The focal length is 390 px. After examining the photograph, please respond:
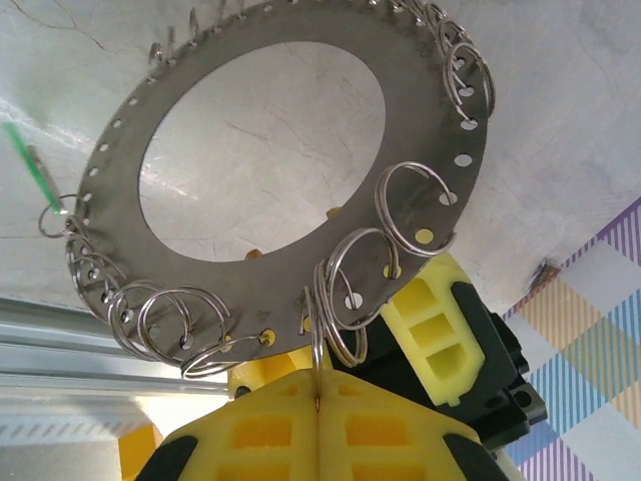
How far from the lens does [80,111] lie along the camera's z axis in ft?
0.592

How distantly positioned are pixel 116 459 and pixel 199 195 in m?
0.323

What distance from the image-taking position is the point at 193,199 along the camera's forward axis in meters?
0.238

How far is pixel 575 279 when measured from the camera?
63.5 centimetres

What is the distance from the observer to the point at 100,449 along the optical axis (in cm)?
37.0

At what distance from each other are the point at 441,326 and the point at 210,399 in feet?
1.116

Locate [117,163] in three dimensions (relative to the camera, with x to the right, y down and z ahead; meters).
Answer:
(-0.097, -0.038, 0.192)

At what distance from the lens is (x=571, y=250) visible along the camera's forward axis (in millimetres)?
566

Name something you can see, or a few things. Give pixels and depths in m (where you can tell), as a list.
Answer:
- keyring [449,84]
- green-headed key [34,170]: 0.188 m

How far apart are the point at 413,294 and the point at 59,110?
0.570ft

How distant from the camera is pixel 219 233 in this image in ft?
0.865

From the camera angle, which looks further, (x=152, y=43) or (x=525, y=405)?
(x=152, y=43)

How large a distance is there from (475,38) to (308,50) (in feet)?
0.386

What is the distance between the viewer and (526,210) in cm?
42.8

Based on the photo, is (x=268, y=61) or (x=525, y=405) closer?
(x=525, y=405)

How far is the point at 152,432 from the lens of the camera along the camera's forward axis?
37.4 centimetres

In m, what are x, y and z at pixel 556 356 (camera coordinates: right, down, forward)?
(0.383, 0.182, 0.618)
